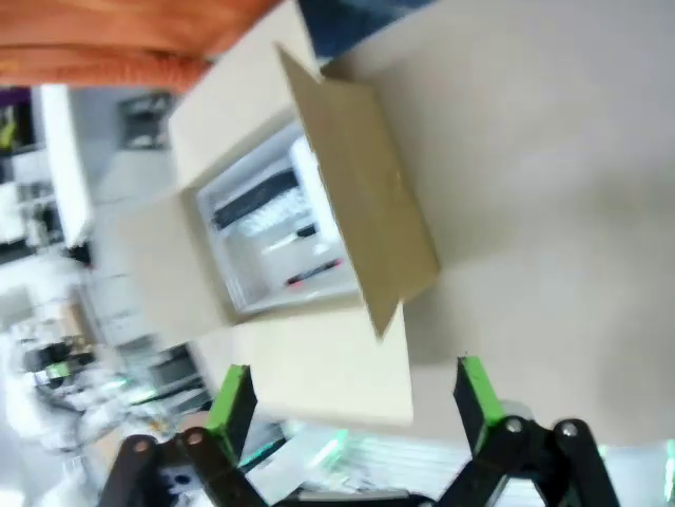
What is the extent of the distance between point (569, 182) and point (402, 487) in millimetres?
815

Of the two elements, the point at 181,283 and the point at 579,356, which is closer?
the point at 579,356

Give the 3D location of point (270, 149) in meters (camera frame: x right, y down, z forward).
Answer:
(-0.100, -0.165, 0.542)

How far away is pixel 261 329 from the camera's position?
0.554 m

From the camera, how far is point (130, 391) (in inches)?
80.14

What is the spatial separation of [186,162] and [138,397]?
78.76 inches

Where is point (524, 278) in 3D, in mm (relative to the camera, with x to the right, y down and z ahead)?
(209, 19, 393)

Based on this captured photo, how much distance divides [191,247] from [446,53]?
0.478m

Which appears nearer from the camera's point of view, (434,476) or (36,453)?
(434,476)

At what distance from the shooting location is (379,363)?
40.6 cm

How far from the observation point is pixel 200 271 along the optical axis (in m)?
0.603

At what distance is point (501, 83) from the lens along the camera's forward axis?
34.5 centimetres

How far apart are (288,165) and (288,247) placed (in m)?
0.132

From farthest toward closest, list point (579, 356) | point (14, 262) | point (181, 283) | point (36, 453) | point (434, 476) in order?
1. point (14, 262)
2. point (36, 453)
3. point (434, 476)
4. point (181, 283)
5. point (579, 356)

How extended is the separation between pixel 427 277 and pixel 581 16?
34.2 centimetres

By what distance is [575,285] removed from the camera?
0.357 meters

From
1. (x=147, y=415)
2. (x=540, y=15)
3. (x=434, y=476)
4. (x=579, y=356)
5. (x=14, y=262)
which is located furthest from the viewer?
(x=14, y=262)

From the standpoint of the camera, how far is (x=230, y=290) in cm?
63.7

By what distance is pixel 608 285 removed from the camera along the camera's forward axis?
0.332 metres

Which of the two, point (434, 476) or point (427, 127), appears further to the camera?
point (434, 476)

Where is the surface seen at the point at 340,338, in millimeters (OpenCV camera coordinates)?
(2, 91, 445)

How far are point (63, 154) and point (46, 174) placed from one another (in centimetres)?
314.3

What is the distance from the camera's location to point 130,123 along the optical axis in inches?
74.47
